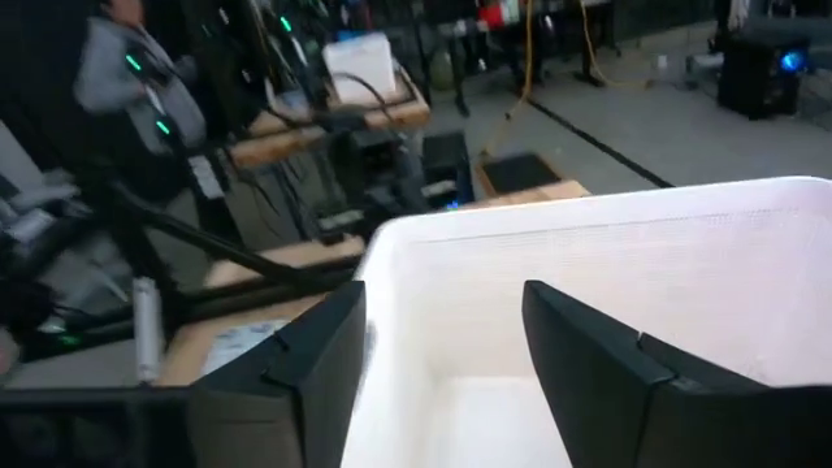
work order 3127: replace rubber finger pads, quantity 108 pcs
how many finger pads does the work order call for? 108 pcs
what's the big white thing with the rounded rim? it's an open plastic bin.
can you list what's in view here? gripper fingers, a white bin, wooden tabletops, cables, a black metal frame, a person in the background
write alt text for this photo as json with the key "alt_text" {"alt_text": "black gripper fingers over an open white plastic bin in a cluttered workspace"}
I need to center on the bin near (650, 247). Shift left or right? Right
